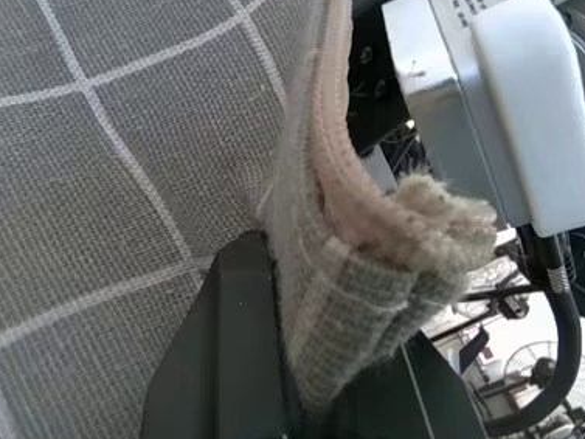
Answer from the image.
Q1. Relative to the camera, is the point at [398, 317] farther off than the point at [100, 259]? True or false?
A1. false

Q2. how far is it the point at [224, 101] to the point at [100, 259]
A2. My estimate is 3.6 cm.

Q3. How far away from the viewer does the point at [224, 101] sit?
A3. Roughly 11.0 cm from the viewpoint.

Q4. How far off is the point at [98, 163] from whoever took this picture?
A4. Looks like 10.4 cm.

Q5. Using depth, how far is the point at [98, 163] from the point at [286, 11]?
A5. Roughly 4.5 cm.

